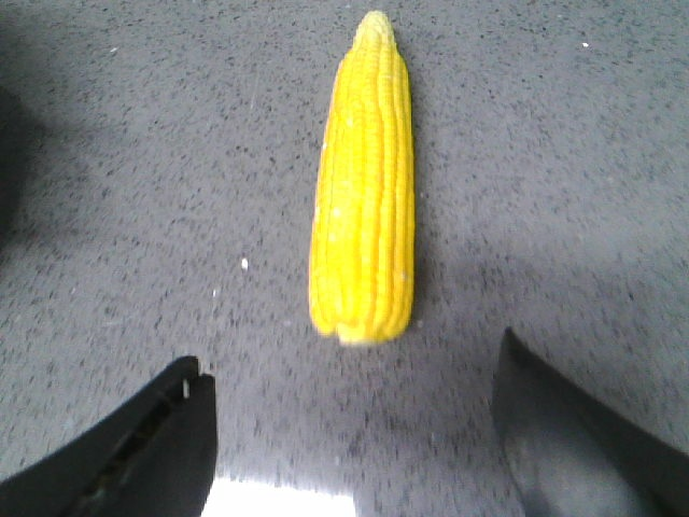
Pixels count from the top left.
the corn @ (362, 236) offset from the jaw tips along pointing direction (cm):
13.7
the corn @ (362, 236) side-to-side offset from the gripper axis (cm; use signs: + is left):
-0.6
